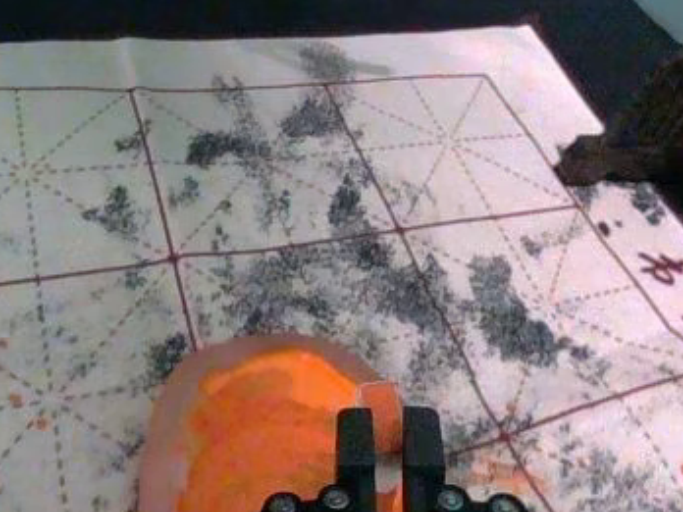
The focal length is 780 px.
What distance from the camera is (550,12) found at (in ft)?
1.595

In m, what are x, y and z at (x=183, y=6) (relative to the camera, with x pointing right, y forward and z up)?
(-0.085, 0.405, 0.134)

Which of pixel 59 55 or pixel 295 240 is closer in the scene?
pixel 295 240

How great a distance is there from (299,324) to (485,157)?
143 mm

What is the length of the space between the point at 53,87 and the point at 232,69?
0.086m

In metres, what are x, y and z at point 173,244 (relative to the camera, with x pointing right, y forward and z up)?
(-0.066, 0.305, 0.005)

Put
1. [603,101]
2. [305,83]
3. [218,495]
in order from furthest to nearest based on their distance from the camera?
[603,101], [305,83], [218,495]

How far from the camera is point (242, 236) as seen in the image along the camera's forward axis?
0.316m

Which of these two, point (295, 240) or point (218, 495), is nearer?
point (218, 495)

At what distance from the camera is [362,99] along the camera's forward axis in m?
0.389

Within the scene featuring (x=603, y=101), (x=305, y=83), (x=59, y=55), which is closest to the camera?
(x=59, y=55)

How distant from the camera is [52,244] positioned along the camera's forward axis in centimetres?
29.2

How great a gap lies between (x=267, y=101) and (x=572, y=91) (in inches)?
7.07

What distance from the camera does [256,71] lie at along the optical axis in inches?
15.14

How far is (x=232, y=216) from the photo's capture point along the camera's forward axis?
32.2cm

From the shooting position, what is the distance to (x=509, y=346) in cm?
31.1

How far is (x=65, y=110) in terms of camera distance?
0.337 meters

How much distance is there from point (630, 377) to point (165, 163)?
0.209 metres

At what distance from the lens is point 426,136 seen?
15.04 inches

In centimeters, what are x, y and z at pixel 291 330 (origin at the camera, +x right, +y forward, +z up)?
(-1.9, 29.3, -2.7)

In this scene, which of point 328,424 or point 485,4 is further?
point 485,4

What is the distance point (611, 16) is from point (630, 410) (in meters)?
0.308

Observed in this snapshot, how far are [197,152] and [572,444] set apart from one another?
0.194m
